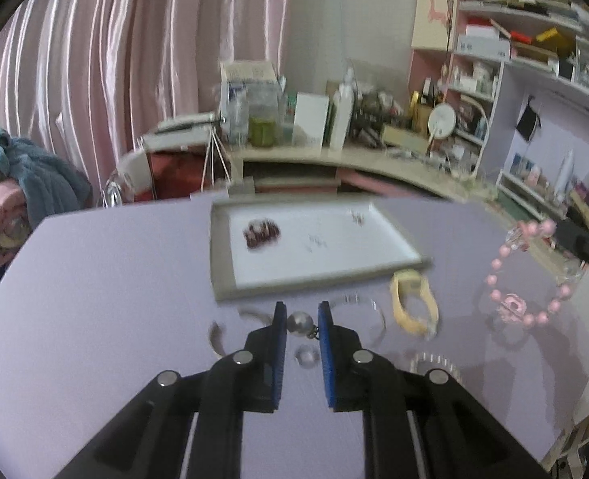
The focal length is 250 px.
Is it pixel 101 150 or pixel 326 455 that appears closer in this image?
pixel 326 455

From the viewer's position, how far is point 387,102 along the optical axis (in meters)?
1.00

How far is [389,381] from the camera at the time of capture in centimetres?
6.4

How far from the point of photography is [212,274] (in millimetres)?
272

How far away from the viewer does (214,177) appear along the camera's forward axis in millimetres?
717

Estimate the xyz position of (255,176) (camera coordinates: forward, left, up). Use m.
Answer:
(0.783, 0.127, 0.203)

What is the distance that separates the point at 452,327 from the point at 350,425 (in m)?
0.18

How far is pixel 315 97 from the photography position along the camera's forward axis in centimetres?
73.4

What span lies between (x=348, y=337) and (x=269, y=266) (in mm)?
236

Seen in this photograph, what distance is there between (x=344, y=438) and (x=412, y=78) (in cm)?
147.7

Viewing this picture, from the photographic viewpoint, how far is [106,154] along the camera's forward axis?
0.81m

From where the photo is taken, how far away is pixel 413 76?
3.337 ft

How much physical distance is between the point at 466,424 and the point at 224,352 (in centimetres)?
21.8

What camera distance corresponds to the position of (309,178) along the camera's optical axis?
839mm

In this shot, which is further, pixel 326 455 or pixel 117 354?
pixel 117 354

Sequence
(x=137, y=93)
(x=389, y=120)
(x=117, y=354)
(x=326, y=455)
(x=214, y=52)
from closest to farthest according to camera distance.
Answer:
1. (x=326, y=455)
2. (x=117, y=354)
3. (x=137, y=93)
4. (x=214, y=52)
5. (x=389, y=120)

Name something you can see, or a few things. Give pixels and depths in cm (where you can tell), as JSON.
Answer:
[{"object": "ring", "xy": [307, 356]}, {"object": "grey tray", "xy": [223, 268], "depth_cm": 30.3}, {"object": "silver bangle", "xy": [371, 309]}, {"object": "yellow watch", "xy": [413, 305], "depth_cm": 28.5}, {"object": "pearl earring", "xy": [300, 323], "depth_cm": 12.5}, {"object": "dark red bracelet", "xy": [261, 234]}]

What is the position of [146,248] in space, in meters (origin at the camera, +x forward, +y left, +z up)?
(0.326, 0.221, -0.012)
